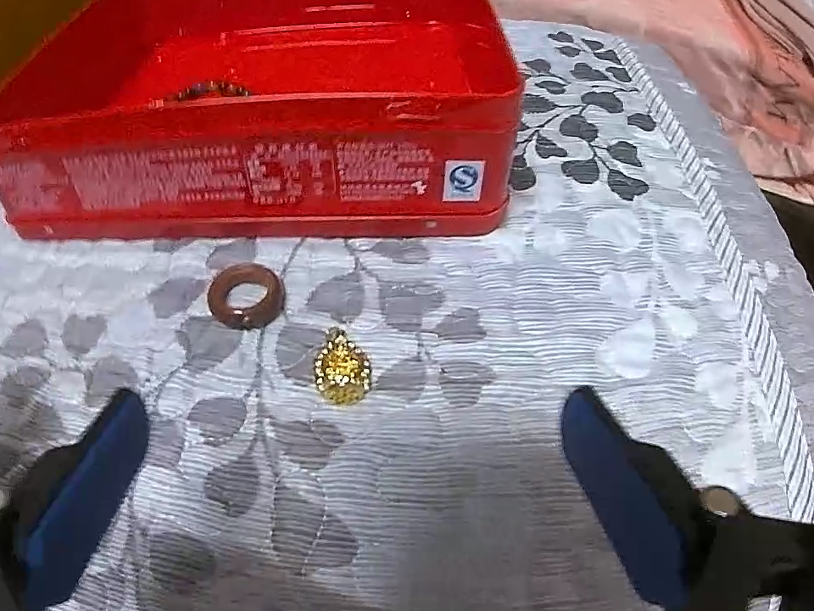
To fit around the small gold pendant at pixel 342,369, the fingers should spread 2.1 centimetres.
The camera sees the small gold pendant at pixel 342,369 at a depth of 17.6 centimetres.
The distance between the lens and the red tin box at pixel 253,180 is 19.9 centimetres.
